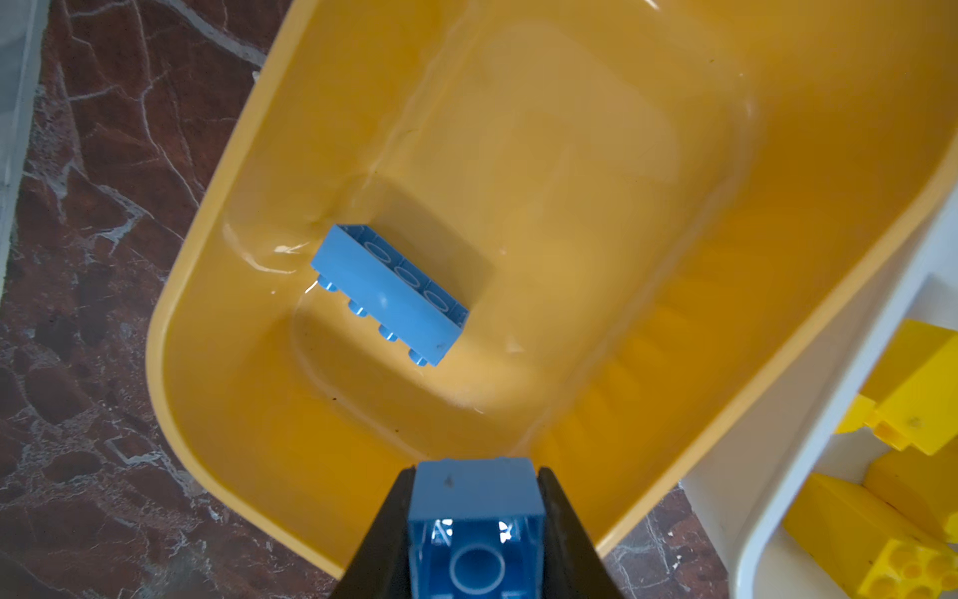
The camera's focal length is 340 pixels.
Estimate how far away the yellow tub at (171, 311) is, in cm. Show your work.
True size ≈ 20.1 cm
Edges: (164, 288), (858, 288)
Size in pixels = 858 - 164 = 694 px
Depth = focal length × true size / size in pixels = 340 × 20.1 / 694 = 9.8 cm
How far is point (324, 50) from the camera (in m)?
0.10
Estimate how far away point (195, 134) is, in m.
0.16
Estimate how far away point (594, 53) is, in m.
0.14
